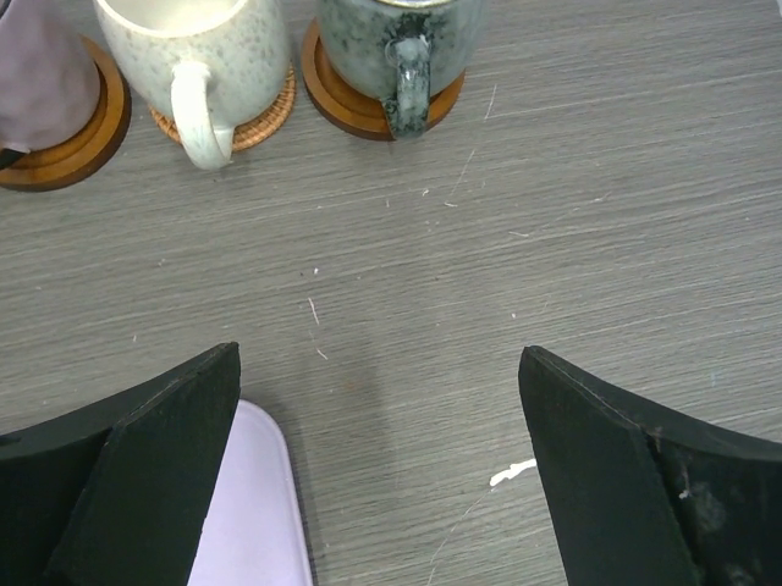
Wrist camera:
Left/right offset of the white cup @ (208, 61) with respect to the end effector?
1) left 0.08 meters
2) right 0.08 meters
1) left 0.08 meters

the woven-looking coaster @ (264, 125) less than 0.35 meters from the end effector fingertips
1) No
2) Yes
2) Yes

At what distance from the camera does the white cup @ (208, 61) appear?
1) 0.11 meters
2) 0.23 meters
2) 0.23 meters

